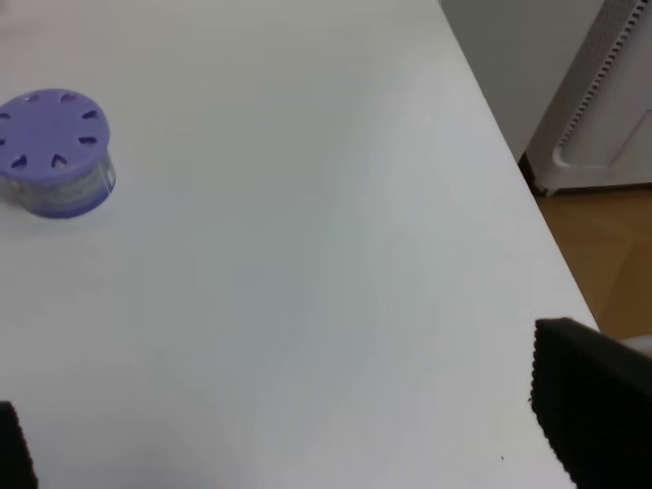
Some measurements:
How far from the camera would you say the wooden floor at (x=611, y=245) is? around 55.7 in
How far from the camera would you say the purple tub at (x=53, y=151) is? around 14.4 in
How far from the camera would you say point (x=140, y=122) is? around 18.1 in
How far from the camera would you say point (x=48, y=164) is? around 14.2 in
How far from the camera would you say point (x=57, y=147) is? around 14.5 in
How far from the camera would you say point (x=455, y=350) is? around 14.6 in
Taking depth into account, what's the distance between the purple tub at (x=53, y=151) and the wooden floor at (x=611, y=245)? around 52.0 in
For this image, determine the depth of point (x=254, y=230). around 16.2 in
